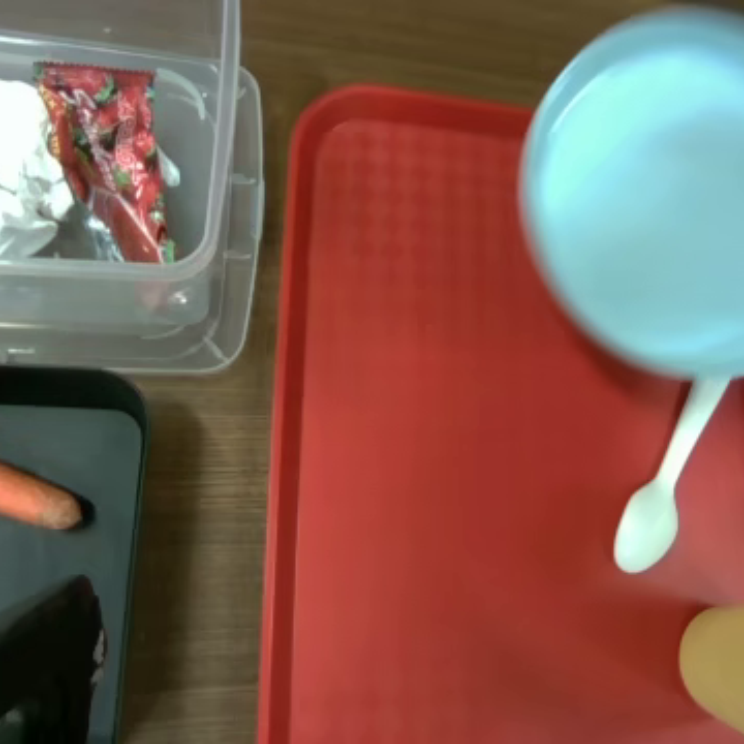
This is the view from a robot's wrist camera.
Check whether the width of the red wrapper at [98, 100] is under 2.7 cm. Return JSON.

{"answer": false}

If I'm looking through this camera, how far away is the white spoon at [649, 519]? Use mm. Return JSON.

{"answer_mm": 375}

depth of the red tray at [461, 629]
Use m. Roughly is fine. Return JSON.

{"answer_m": 0.34}

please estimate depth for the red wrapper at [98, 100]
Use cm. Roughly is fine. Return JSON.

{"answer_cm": 33}

